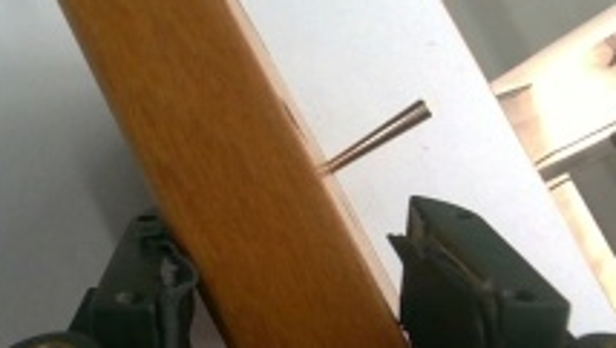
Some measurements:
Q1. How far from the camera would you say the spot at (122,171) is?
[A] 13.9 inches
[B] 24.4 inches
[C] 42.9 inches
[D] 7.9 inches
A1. [D]

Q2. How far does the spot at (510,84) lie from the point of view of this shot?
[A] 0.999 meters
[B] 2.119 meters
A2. [B]

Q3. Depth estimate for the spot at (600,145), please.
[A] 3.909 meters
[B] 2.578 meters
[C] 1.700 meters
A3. [C]

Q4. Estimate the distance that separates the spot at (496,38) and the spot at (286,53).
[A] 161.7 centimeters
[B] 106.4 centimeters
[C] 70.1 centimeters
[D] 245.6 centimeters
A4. [A]

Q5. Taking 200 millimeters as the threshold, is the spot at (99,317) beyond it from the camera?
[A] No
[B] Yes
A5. [A]

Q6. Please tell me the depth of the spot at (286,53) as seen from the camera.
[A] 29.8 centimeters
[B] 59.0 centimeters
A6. [A]

